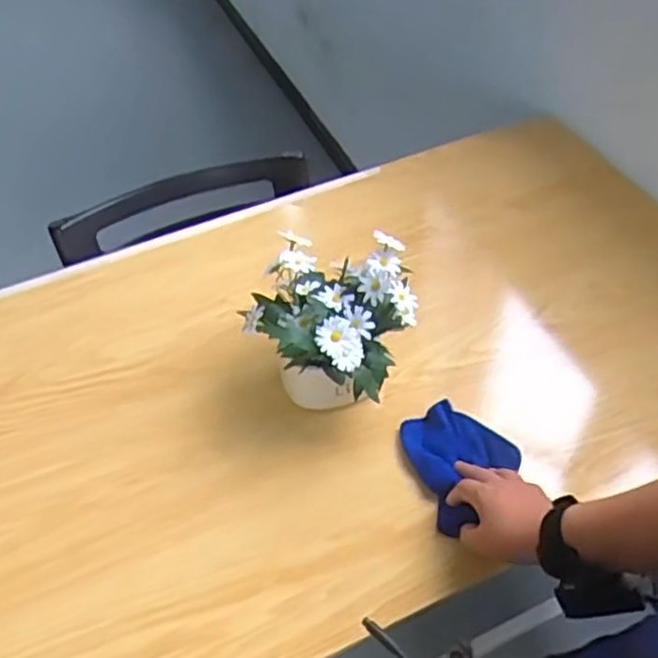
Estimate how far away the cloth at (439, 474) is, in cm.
72.3
